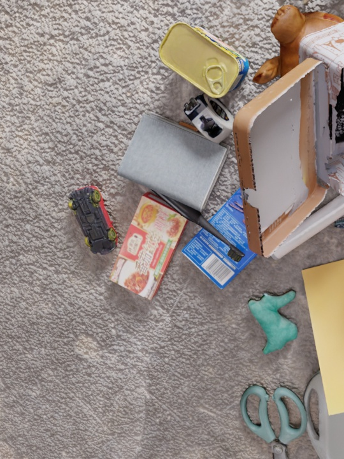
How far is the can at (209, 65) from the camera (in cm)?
75.0
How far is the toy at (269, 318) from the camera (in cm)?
87.2
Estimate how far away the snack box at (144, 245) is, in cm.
88.1
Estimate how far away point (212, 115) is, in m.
0.763
